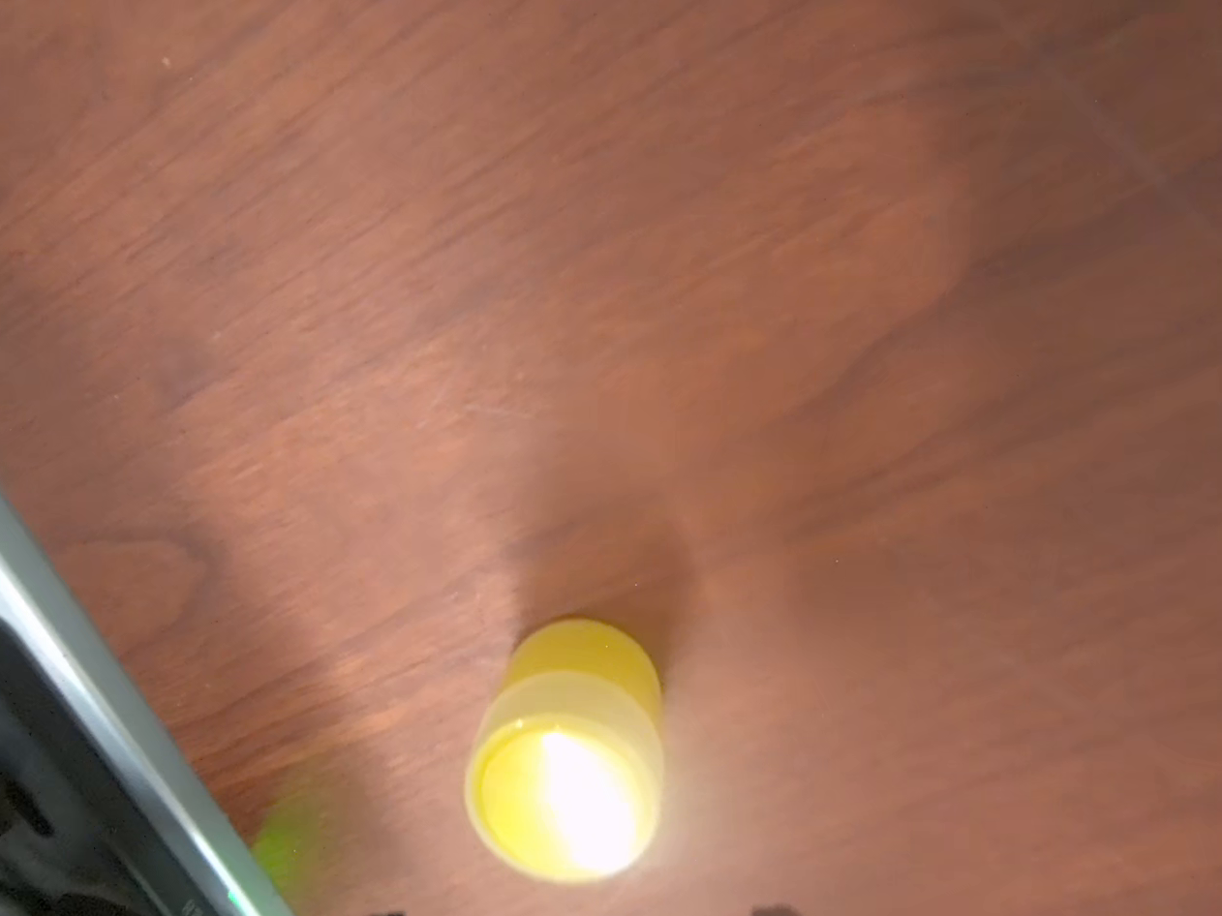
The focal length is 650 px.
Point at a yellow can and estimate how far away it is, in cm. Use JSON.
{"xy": [567, 761], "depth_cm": 10.5}
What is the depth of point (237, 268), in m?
0.12
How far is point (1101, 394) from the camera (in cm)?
10.6
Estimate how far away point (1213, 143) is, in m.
0.09
